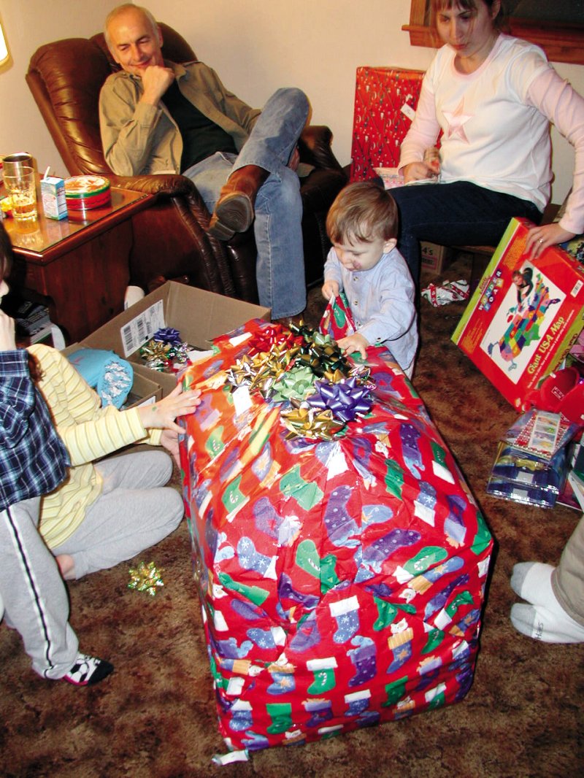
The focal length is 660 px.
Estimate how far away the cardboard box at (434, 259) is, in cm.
293.0
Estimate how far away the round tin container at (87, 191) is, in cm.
207.4
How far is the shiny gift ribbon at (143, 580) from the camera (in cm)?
165.0
